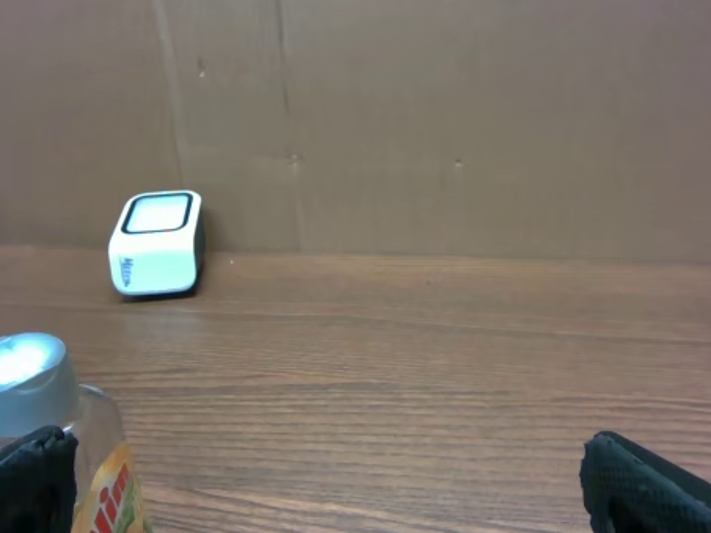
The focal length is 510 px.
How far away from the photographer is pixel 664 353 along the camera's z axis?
1.434 ft

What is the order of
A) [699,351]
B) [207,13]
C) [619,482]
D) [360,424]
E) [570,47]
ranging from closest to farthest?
[619,482], [360,424], [699,351], [570,47], [207,13]

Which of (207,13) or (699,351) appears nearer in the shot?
(699,351)

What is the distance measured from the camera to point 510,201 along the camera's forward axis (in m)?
0.594

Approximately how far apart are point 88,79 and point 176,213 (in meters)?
0.210

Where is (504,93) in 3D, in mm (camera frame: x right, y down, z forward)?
(158, -185, 546)

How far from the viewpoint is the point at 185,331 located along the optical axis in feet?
1.602

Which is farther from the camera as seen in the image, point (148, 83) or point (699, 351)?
point (148, 83)

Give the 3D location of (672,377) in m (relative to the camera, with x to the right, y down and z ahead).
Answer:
(0.251, 0.088, 0.408)

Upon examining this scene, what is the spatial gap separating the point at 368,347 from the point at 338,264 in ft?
0.596

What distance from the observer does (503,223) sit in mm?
606

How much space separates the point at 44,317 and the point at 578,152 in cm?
59.8

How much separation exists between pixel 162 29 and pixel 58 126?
0.646ft

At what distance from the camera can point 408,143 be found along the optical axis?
583 millimetres

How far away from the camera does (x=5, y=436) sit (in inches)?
6.69

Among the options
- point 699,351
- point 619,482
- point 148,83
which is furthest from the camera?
point 148,83

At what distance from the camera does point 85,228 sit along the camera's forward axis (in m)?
0.695

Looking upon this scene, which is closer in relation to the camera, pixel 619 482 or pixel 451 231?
pixel 619 482

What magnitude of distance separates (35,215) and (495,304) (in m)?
0.630

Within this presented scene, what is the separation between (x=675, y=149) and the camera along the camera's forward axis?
21.48 inches

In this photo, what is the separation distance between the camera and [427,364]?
1.414 ft

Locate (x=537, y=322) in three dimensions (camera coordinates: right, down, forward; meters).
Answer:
(0.172, 0.053, 0.487)

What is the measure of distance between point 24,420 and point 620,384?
39.6cm
